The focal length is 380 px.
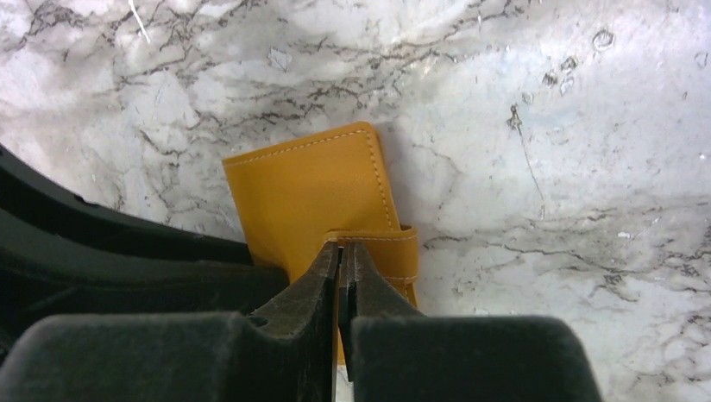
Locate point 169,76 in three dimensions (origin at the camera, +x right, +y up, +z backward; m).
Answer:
(-0.091, 0.061, -0.183)

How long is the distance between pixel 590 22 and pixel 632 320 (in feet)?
0.362

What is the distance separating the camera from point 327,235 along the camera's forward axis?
0.160 m

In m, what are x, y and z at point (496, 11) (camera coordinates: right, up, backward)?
(0.049, 0.066, -0.128)

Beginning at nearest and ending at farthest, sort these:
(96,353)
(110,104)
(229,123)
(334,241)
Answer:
(96,353), (334,241), (229,123), (110,104)

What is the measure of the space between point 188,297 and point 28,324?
45mm

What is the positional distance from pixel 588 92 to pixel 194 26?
165mm

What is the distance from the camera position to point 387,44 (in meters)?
0.144

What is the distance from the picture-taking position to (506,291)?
0.506 feet

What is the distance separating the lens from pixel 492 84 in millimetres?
135

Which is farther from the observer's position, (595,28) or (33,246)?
(595,28)

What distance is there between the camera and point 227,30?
0.543 ft

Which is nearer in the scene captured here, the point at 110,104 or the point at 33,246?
the point at 33,246

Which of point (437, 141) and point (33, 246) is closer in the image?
point (33, 246)

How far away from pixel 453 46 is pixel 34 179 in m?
0.155

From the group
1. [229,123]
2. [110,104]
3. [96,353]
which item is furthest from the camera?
[110,104]

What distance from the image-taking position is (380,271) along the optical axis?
0.150 m

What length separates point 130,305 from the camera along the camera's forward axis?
0.122 meters

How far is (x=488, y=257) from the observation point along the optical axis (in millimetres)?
153

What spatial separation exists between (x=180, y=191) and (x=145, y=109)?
4.5cm

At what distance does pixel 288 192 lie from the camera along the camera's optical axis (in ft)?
0.537

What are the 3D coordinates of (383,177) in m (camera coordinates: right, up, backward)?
(0.011, 0.009, -0.150)

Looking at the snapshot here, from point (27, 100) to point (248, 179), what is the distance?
0.536 feet
